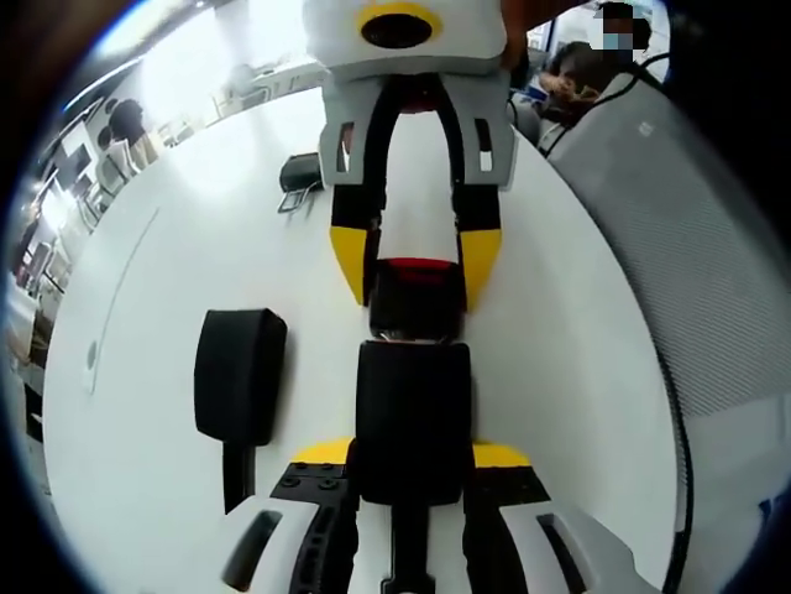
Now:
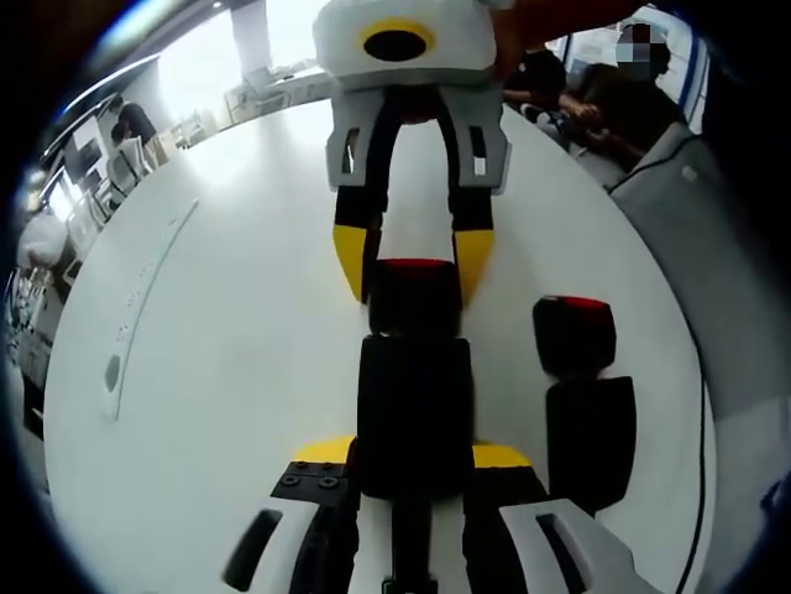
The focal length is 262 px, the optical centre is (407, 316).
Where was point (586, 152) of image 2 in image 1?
[558, 128]
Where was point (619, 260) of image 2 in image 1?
[533, 219]
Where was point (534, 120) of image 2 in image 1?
[511, 101]
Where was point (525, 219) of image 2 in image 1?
[413, 186]
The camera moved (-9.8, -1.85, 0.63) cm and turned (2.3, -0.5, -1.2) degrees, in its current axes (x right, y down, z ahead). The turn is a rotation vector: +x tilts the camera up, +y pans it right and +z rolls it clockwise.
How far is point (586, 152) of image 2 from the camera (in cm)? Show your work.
Same point in image 1: (558, 128)
Lens distortion: too large to triangulate
Depth ~ 63.1 cm
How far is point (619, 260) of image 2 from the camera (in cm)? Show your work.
Same point in image 1: (533, 219)
Lens distortion: too large to triangulate
Depth ~ 19.3 cm
